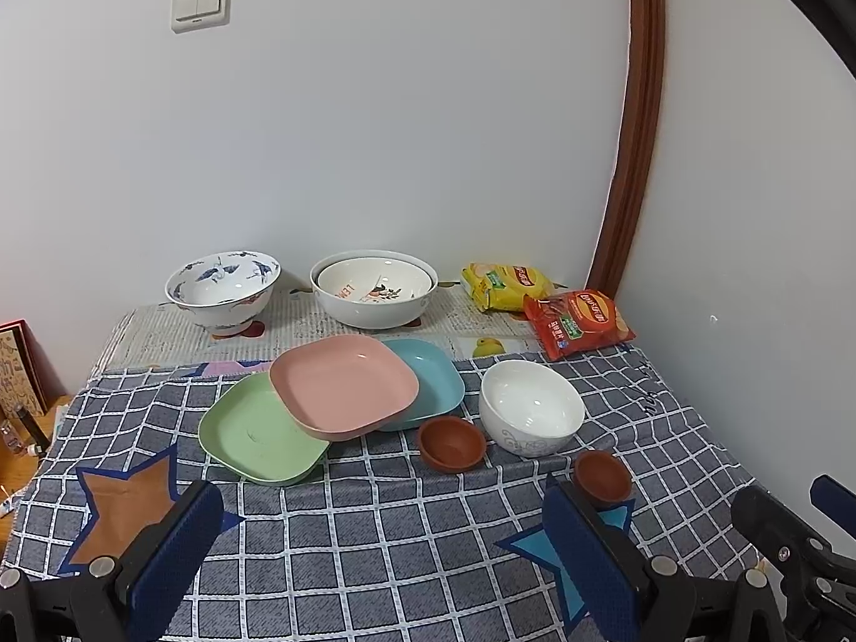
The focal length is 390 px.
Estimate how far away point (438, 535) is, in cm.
33.0
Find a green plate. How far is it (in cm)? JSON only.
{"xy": [249, 429], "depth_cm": 41.1}
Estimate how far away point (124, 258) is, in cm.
55.7
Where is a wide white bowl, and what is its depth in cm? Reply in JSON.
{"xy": [221, 290], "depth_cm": 59.8}
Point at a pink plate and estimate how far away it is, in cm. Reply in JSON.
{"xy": [339, 387], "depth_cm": 42.7}
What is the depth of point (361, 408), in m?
0.404
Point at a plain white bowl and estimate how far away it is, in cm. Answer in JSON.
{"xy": [531, 409], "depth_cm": 43.6}
